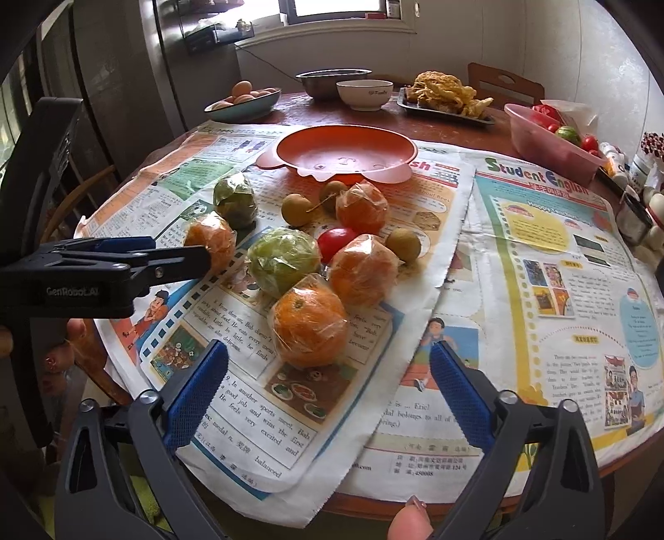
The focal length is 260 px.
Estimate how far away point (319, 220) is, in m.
0.213
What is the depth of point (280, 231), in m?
0.154
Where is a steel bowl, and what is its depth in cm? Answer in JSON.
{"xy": [319, 85], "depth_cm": 47.3}
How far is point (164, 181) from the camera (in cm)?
31.3
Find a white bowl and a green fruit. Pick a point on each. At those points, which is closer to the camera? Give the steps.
White bowl: pixel (367, 94), depth ~ 38.7 cm
Green fruit: pixel (284, 256), depth ~ 13.7 cm
Depths: 13.7 < 38.7
Closer to the camera: green fruit
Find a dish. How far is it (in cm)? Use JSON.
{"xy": [259, 107], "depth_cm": 44.4}
